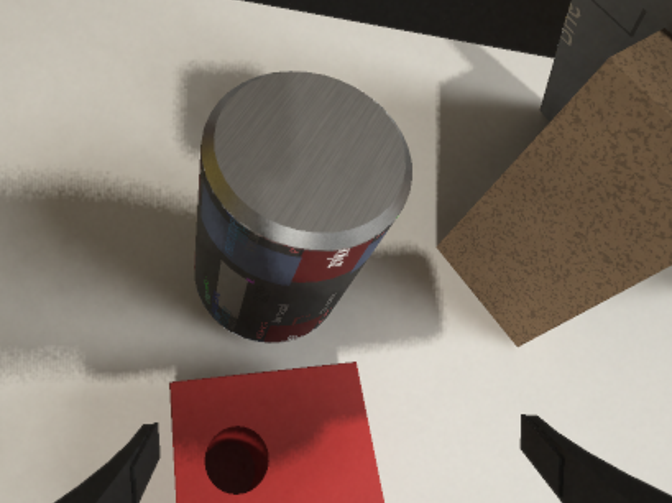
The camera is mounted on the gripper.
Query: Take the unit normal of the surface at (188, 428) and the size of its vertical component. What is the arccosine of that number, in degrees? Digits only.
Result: 0
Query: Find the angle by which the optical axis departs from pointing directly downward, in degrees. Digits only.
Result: 30
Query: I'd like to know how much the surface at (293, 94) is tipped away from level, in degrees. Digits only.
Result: 0
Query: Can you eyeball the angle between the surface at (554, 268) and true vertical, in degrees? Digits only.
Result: 0
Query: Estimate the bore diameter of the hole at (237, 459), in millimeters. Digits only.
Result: 22
